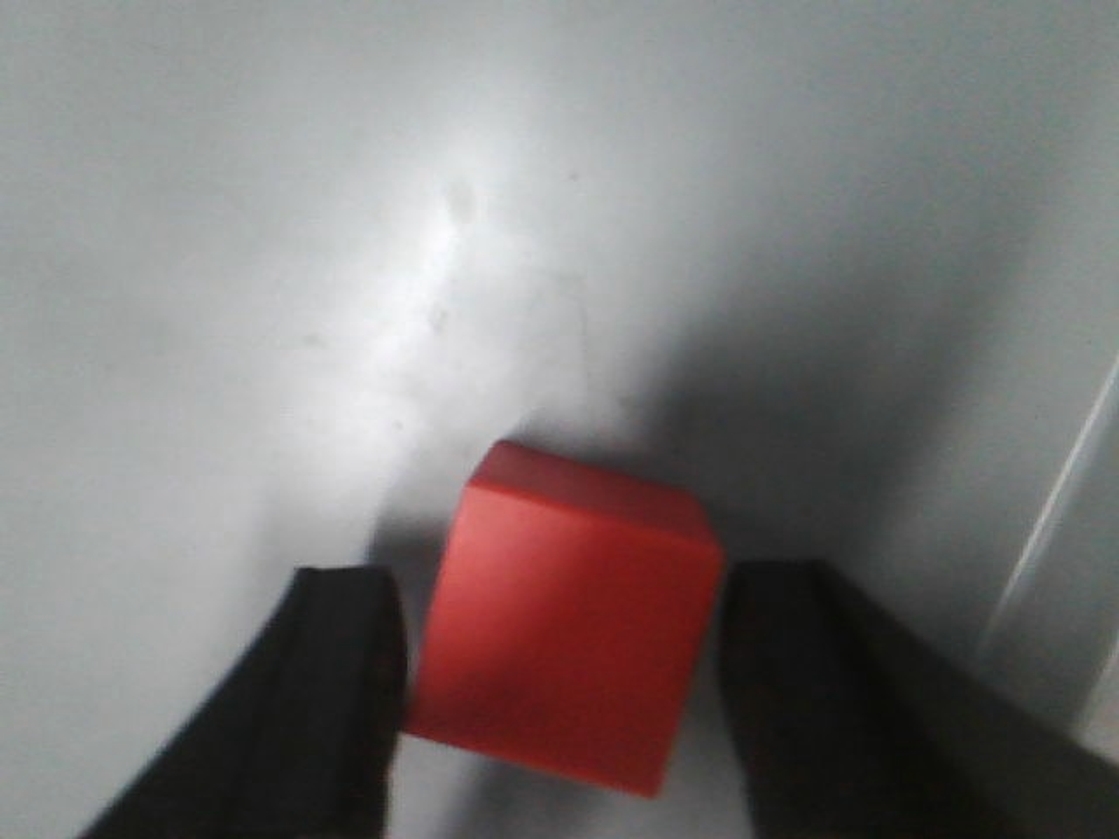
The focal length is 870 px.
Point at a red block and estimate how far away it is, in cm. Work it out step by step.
Position in the image: (581, 572)
Opposite edges: (437, 582), (696, 653)
Apparent size = √((696 - 437)² + (653 - 582)²) = 269 px
True size ≈ 3.5 cm
Depth = focal length · true size / apparent size = 870 · 3.5 / 269 = 11.3 cm
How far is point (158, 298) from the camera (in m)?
0.161
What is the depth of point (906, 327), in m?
0.150
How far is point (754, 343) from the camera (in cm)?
15.3
